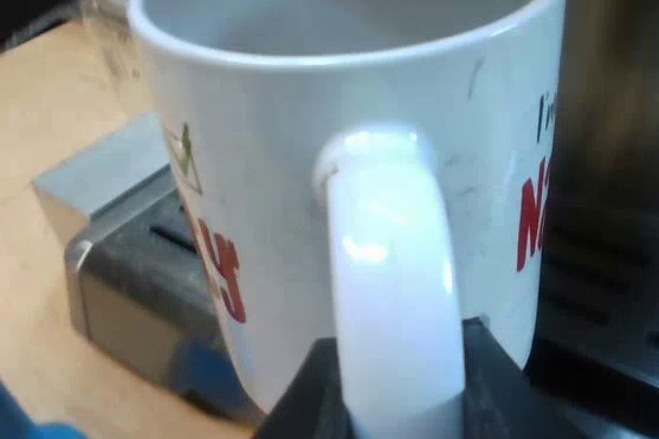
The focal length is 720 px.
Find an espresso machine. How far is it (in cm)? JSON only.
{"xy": [643, 361], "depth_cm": 22.0}
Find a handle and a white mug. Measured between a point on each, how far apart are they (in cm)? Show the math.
Handle: at (393, 272), depth ≈ 8.5 cm
White mug: at (353, 79), depth ≈ 10.1 cm
Gap in the image plane ≈ 2.6 cm
Depth gap = 10.1 - 8.5 = 1.6 cm
Total distance = √(gap in the image plane² + depth gap²) = √(2.6² + 1.6²) = 3.1 cm
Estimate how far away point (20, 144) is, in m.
0.473
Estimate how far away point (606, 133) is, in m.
0.253
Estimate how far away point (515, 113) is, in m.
0.119
